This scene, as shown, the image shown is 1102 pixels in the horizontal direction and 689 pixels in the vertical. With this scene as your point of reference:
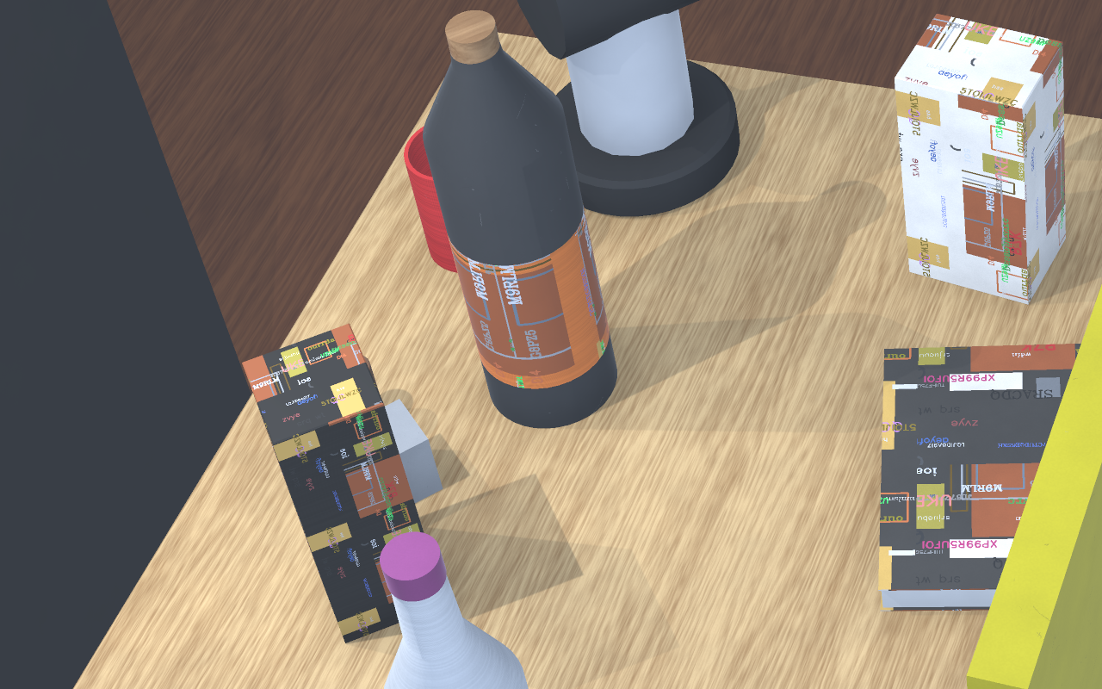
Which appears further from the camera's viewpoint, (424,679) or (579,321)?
(579,321)

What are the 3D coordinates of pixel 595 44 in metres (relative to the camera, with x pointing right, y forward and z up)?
(0.030, 1.711, 0.204)

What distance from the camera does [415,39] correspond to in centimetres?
294.1

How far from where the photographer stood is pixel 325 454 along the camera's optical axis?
4.787 feet

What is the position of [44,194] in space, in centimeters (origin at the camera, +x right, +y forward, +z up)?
(-42.3, 210.2, 12.5)

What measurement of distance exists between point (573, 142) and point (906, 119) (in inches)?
11.40

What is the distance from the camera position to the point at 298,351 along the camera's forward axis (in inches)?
58.52

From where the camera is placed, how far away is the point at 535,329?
5.266 ft

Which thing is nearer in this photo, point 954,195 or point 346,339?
point 346,339

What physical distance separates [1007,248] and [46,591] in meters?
0.973

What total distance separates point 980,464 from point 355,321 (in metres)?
0.462

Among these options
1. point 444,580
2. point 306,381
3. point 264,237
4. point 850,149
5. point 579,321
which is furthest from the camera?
point 264,237

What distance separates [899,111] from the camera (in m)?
1.612

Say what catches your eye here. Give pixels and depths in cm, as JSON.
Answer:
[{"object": "box", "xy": [337, 468], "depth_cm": 147.1}]

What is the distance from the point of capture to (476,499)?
1642mm

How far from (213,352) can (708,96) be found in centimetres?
76.0

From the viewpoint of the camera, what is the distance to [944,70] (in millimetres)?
1589

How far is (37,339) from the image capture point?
6.990 feet
